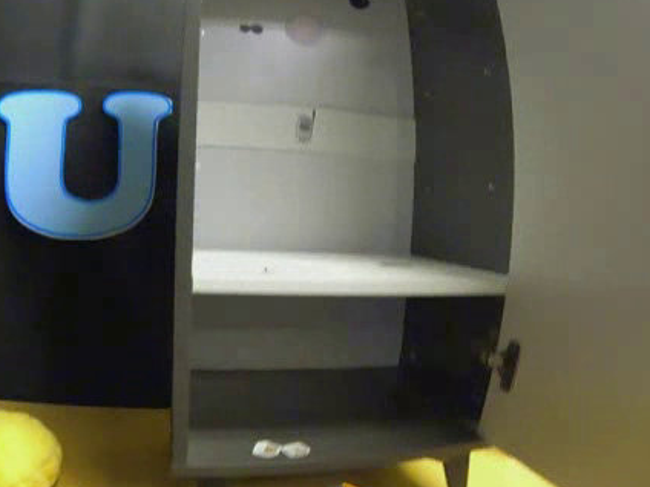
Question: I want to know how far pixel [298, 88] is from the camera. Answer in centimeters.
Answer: 71.6 cm

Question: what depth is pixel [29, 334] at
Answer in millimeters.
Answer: 752 mm

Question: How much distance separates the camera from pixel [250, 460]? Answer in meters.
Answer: 0.451 m

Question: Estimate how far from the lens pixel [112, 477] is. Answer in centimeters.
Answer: 54.4 cm

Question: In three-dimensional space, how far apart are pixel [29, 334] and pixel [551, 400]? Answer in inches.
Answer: 32.5 in

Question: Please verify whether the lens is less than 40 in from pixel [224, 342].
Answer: yep

